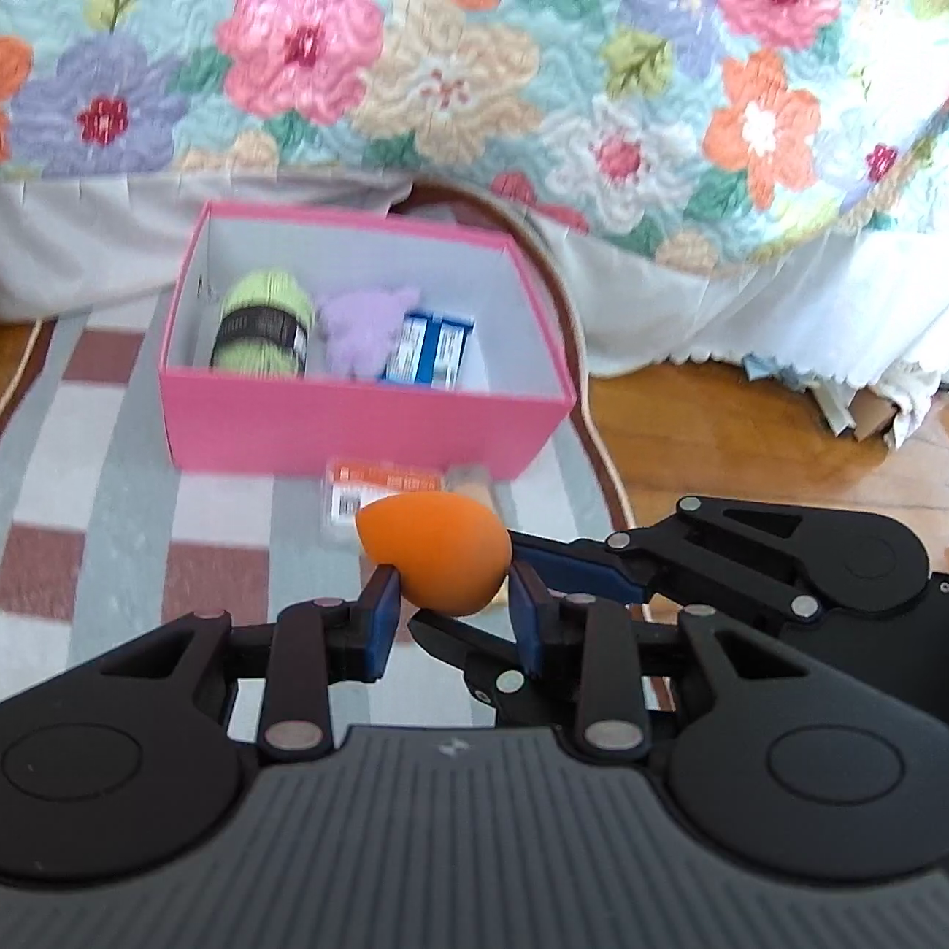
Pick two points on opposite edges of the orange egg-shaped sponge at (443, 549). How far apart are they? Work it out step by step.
Real size ≈ 4.5 cm
Endpoints: (394, 495), (490, 600)
Size in pixels = sqrt((490 - 394)^2 + (600 - 495)^2) = 142 px
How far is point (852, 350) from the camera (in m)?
0.554
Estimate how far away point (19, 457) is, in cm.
32.5
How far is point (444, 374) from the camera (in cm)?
46.9
